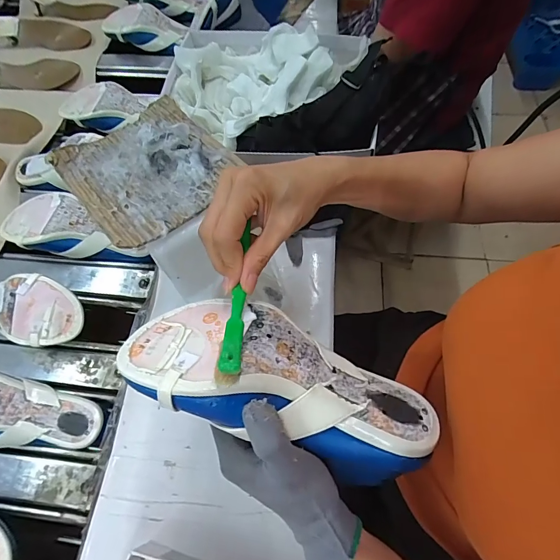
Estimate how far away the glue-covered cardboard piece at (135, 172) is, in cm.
38.3
